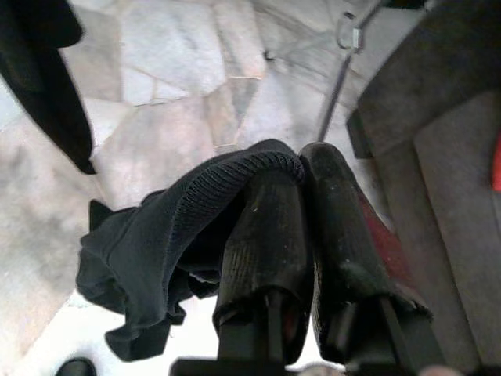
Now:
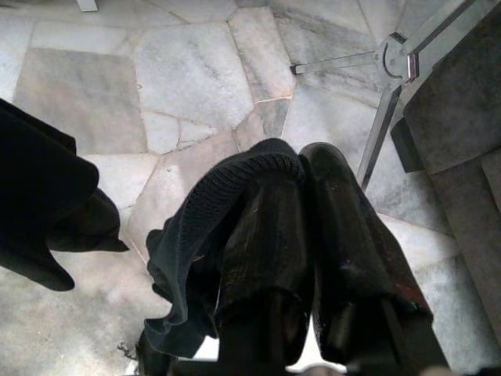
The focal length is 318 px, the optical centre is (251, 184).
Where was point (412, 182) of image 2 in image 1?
[360, 168]
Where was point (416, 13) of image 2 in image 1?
[378, 32]
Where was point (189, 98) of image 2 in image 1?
[167, 62]
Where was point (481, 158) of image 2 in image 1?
[413, 137]
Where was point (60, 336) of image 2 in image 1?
[7, 254]
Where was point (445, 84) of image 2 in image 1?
[390, 75]
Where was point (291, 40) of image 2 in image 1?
[267, 32]
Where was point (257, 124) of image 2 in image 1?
[228, 95]
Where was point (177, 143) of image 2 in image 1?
[150, 99]
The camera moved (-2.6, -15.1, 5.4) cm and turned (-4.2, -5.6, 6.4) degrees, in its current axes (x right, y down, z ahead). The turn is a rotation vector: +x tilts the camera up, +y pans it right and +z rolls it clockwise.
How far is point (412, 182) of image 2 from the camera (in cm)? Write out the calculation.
Same point in image 1: (360, 168)
Lens distortion: small
With the camera's turn undone = (360, 168) rotated by (4.2, 5.6, -6.4) degrees = (393, 129)
Shift in y = 129 - 182 = -53 px
Pixels from centre = 129 - 184 = -55 px
Depth = (focal length * move down - pixels from centre * move ahead) / shift = (318 * (-15.1) - (-55) * 5.4) / (-53) = (-4801.8 - (-297)) / (-53) = -4504.8 / (-53) = 85.0 cm
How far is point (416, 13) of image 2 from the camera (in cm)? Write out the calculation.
Same point in image 1: (378, 32)
Lens distortion: small
With the camera's turn undone = (378, 32) rotated by (4.2, 5.6, -6.4) degrees = (401, -22)
Shift in y = -22 - 13 = -35 px
Pixels from centre = -22 - 184 = -206 px
Depth = (focal length * move down - pixels from centre * move ahead) / shift = (318 * (-15.1) - (-206) * 5.4) / (-35) = (-4801.8 - (-1112.4)) / (-35) = -3689.4 / (-35) = 105.4 cm
